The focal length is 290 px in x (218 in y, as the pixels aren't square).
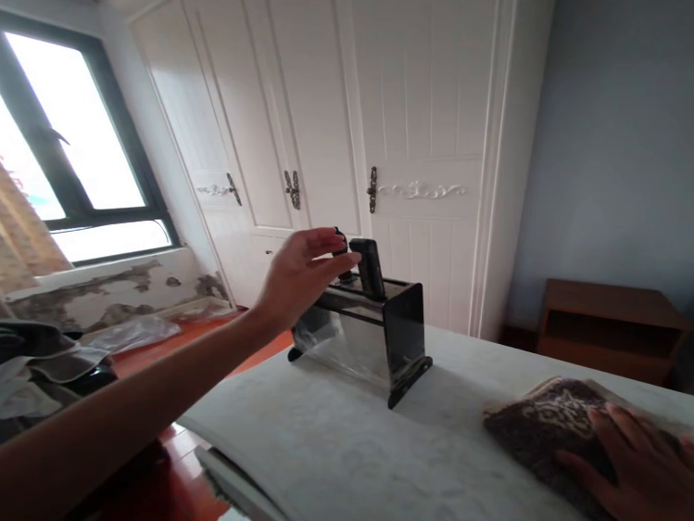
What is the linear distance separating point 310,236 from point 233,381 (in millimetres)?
380

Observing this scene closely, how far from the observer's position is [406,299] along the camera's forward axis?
0.372 meters

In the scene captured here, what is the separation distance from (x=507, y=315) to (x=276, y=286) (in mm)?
1617

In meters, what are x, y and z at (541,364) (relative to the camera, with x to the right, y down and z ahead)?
(0.324, 0.233, 0.430)

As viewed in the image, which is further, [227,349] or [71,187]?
[71,187]

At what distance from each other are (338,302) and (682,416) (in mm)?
481

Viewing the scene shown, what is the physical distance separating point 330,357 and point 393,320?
18.5cm

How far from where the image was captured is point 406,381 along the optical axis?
0.404 m

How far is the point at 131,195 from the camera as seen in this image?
7.051ft

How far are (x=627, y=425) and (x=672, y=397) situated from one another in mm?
145

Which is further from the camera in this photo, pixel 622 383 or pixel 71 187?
pixel 71 187

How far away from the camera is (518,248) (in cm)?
134.4

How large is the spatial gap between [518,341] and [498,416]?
148.8cm

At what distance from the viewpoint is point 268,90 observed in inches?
48.88

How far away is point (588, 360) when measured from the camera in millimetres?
1065

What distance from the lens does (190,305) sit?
2.437 meters

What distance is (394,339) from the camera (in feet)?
1.202

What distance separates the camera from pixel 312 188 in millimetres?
1274

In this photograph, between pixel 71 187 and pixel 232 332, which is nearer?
pixel 232 332

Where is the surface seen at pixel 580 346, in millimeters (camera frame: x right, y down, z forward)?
(990, 489, 1059)

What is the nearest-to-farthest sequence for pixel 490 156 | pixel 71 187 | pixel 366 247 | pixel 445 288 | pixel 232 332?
pixel 232 332 < pixel 366 247 < pixel 490 156 < pixel 445 288 < pixel 71 187

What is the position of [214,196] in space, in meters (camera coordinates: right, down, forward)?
(-0.733, -0.484, 1.838)

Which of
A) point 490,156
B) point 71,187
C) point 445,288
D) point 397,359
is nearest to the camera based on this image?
point 397,359
